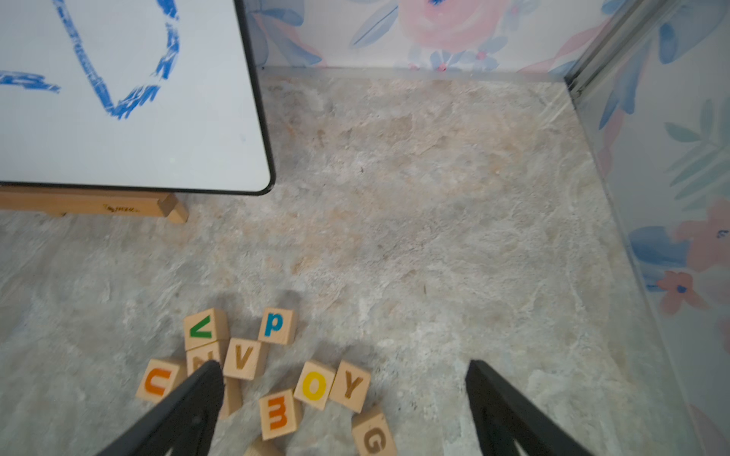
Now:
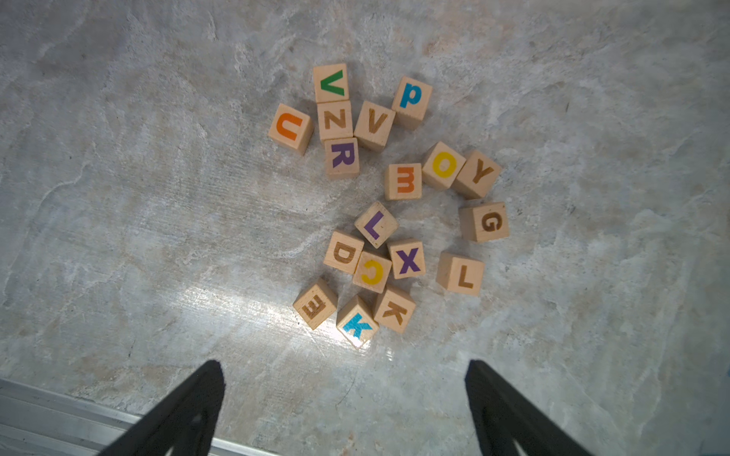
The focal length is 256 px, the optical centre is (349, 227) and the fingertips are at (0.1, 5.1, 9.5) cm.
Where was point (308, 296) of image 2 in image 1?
out of view
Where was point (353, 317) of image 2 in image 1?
out of view
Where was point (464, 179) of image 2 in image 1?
[337, 397]
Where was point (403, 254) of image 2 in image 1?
out of view
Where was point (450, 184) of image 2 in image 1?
[323, 405]
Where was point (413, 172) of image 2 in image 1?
[284, 401]
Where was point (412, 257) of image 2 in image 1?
out of view
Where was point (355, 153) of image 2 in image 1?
[225, 393]
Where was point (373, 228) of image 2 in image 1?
out of view
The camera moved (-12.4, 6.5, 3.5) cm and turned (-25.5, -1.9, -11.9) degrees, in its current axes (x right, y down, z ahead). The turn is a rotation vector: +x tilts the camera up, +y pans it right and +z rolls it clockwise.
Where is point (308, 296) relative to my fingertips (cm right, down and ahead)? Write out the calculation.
In image 1: out of view, so can't triangulate
Depth ≈ 23.5 cm
Right of the camera ≈ -3.7 cm
Down from the camera ≈ 5.8 cm
Offset = (right, down, depth) − fingertips = (-3.7, 5.8, 23.5) − (0.1, 5.1, 9.5) = (-3.8, 0.7, 14.0) cm
Between the fingers? no
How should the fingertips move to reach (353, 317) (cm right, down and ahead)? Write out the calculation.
In image 1: out of view, so can't triangulate
Depth ≈ 23.6 cm
Right of the camera ≈ 0.4 cm
Down from the camera ≈ 7.7 cm
Offset = (right, down, depth) − fingertips = (0.4, 7.7, 23.6) − (0.1, 5.1, 9.5) = (0.3, 2.6, 14.1) cm
Between the fingers? no
